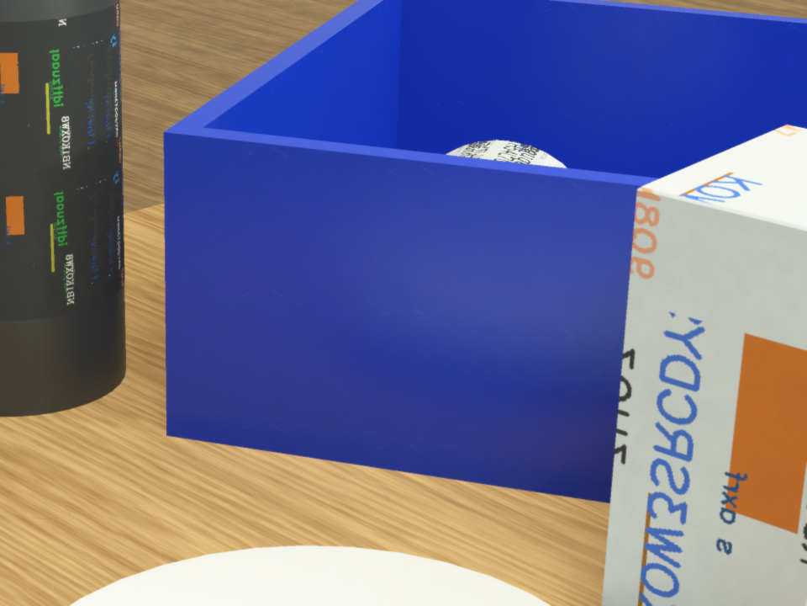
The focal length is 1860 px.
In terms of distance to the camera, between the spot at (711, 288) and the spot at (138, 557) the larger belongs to the spot at (138, 557).
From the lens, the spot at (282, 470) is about 0.69 m away.
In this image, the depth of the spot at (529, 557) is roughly 0.63 m.
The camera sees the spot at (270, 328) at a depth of 0.68 m.
